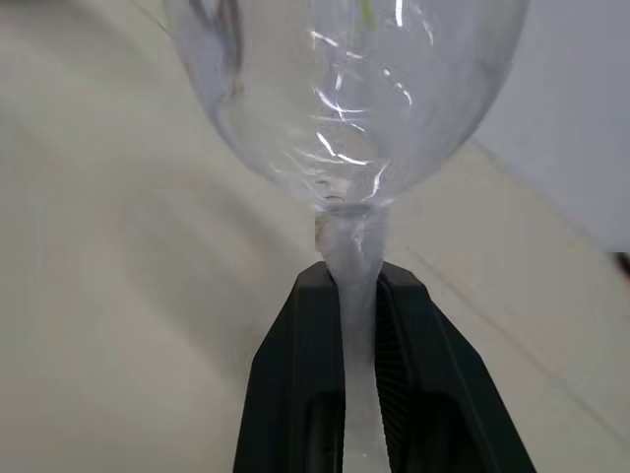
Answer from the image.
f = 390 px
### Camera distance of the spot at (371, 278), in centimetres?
8.1 centimetres

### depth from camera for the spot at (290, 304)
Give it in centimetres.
7.2 centimetres

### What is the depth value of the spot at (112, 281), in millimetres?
142 millimetres

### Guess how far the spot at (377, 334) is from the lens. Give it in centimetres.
8.1 centimetres

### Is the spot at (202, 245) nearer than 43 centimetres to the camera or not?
yes

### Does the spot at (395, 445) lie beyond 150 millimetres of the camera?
no

